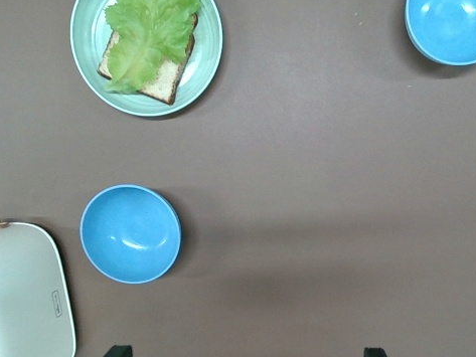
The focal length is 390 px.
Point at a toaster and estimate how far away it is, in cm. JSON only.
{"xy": [11, 314], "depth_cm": 45.6}
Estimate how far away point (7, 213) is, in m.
0.571
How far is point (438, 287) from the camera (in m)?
0.564
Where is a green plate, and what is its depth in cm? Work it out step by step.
Location: (89, 27)
Edges: (70, 39), (222, 39)
Span in pixels = 222 − 70 = 152 px
Actual span ≈ 19.9 cm
Depth = focal length × actual span / span in pixels = 390 × 19.9 / 152 = 51.1 cm
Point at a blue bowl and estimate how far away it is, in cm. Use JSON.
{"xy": [463, 5], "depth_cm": 49.1}
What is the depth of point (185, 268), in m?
0.574
